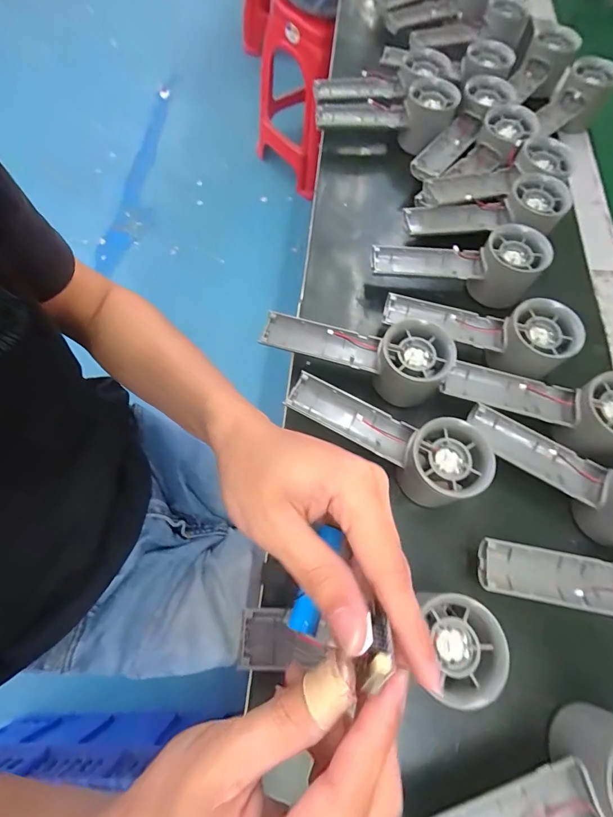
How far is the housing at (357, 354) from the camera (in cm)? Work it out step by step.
Endpoints: (271, 313), (436, 391)
Real size: about 15.8 cm
Size in the image = sqrt((436 - 271)^2 + (391 - 313)^2) = 183 px
Focal length: about 390 px
Distance from the camera = focal length * real size / size in the image = 390 * 15.8 / 183 = 33.7 cm
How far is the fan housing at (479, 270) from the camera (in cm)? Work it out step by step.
Endpoints: (373, 275), (551, 244)
Real size: about 17.7 cm
Size in the image = sqrt((551 - 373)^2 + (275 - 244)^2) = 181 px
Distance from the camera = focal length * real size / size in the image = 390 * 17.7 / 181 = 38.1 cm
